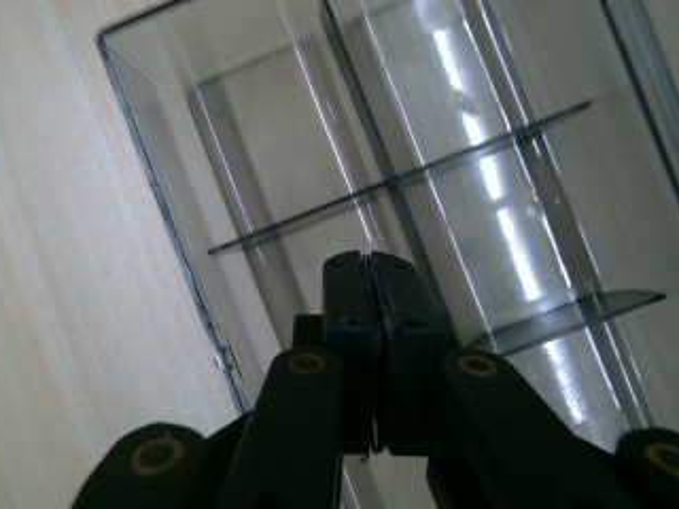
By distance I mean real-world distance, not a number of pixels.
Point <141, 24> is how far from point <605, 433>? -> about 21.8 centimeters
What's the depth of point <493, 323> in this frame? -> about 16.3 centimeters
How much is the distance from point <618, 66> to point <675, 395>? -> about 11.4 centimeters
What's the spatial distance between point <486, 327> and point <586, 143>? -> about 7.2 centimeters
What depth would a depth sensor at the camera report for point <141, 24>? -> about 16.0 centimeters
Tell me the distance from the viewpoint to point <675, 395>. -> about 16.3 centimeters
What distance separates point <586, 143> from the camera? -> about 16.1 centimeters
